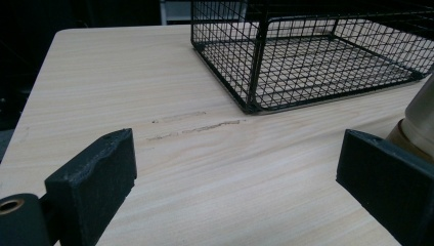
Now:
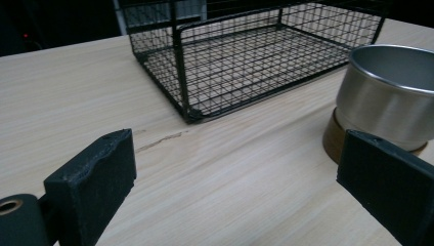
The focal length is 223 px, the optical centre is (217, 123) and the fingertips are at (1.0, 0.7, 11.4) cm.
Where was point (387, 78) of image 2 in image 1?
out of view
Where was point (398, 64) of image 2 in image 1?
out of view
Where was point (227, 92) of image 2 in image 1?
[284, 91]
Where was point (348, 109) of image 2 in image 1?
[421, 121]
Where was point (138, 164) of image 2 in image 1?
[200, 142]
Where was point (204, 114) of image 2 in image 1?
[263, 107]
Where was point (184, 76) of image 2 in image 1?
[258, 67]
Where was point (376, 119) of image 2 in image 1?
out of view
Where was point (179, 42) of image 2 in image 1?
[264, 33]
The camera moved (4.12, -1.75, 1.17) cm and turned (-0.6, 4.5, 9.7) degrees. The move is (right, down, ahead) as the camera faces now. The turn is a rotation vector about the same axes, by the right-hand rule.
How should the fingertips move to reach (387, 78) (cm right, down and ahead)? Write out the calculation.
Match in image 1: out of view, so can't triangulate
Estimated depth ≈ 19.3 cm
Right of the camera ≈ 14.9 cm
Down from the camera ≈ -3.9 cm
From the fingertips = (right, down, depth) − fingertips = (14.9, -3.9, 19.3) − (1.0, 0.7, 11.4) = (13.9, -4.6, 7.9) cm
Between the fingers? no
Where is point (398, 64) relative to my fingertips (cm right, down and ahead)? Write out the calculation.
Match in image 1: out of view, so can't triangulate
Estimated depth ≈ 18.4 cm
Right of the camera ≈ 15.2 cm
Down from the camera ≈ -4.9 cm
From the fingertips = (right, down, depth) − fingertips = (15.2, -4.9, 18.4) − (1.0, 0.7, 11.4) = (14.2, -5.6, 7.0) cm
Between the fingers? no
